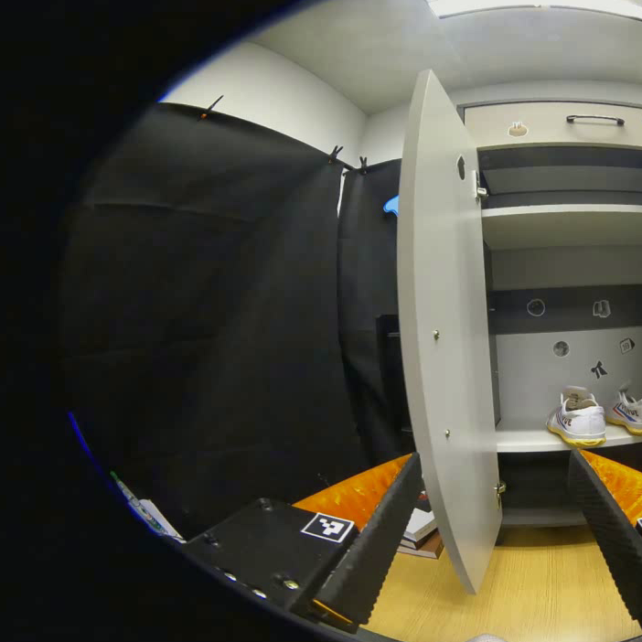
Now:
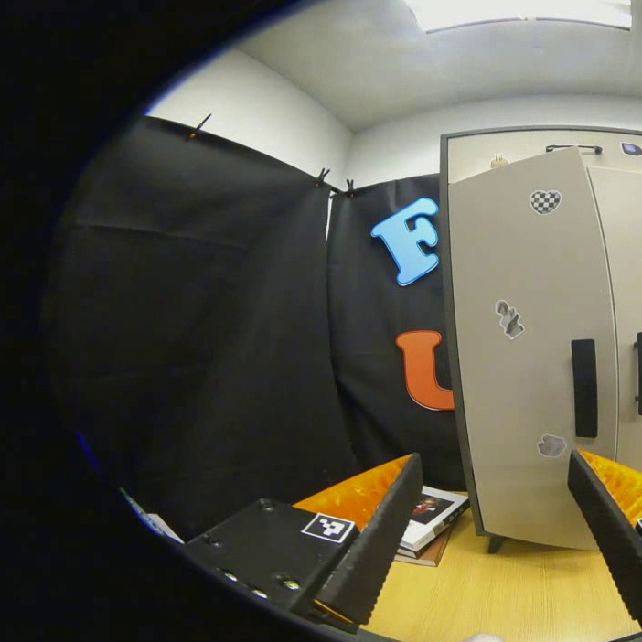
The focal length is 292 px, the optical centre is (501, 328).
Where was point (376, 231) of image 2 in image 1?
[389, 206]
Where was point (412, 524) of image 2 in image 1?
[415, 516]
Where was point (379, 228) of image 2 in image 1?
[392, 203]
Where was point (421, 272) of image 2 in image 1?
hidden
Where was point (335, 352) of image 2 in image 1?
[343, 330]
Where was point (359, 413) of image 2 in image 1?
[366, 394]
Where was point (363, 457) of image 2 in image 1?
[368, 440]
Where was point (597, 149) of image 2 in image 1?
[619, 121]
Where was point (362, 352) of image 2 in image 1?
[371, 330]
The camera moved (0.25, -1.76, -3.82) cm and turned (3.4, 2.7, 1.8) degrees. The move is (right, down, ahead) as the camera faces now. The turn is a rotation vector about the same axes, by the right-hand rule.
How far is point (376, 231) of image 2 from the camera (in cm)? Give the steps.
In image 1: (389, 206)
Lens distortion: too large to triangulate
Depth by eye ~ 99.2 cm
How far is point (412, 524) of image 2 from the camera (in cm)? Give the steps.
In image 1: (415, 516)
Lens distortion: too large to triangulate
Depth by eye ~ 54.4 cm
